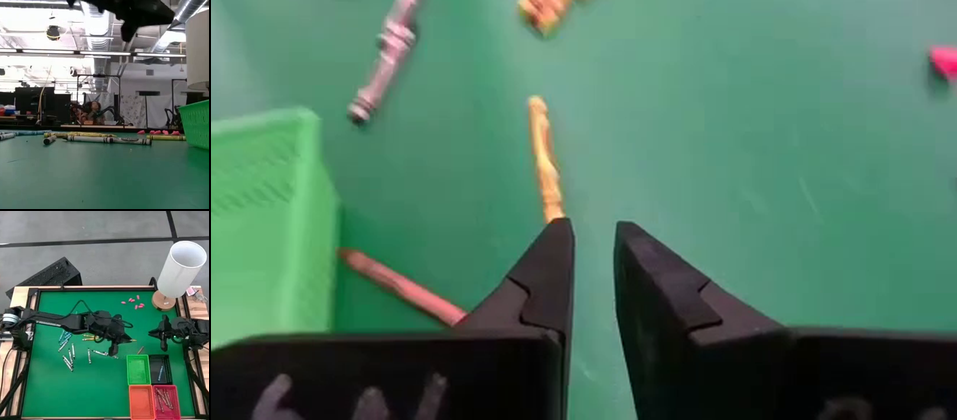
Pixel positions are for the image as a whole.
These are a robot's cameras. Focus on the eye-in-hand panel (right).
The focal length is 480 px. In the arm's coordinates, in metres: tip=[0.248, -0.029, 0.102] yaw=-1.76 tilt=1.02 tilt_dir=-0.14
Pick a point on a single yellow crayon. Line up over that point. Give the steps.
Single yellow crayon: at (543, 160)
Spot straight below the gripper: (597, 373)
Gap right in the picture ≈ -0.023 m
Gap up in the picture ≈ 0.108 m
Picture right, in the arm's axes = (cos(yaw), sin(yaw)) = (cos(-1.76), sin(-1.76)) = (-0.188, -0.982)
Picture up, in the arm's axes = (-sin(yaw), cos(yaw)) = (0.982, -0.188)
Move = gap right * picture right + gap up * picture up = -0.023 * (-0.188, -0.982) + 0.108 * (0.982, -0.188) = (0.110, 0.002) m
New position = tip + move = (0.248, -0.029) + (0.110, 0.002) = (0.358, -0.027) m
Distance to move = sqrt(0.110^2 + 0.002^2) = 0.110 m
Already lined up (within 0.02 m)? 0.110 >= 0.02, so no
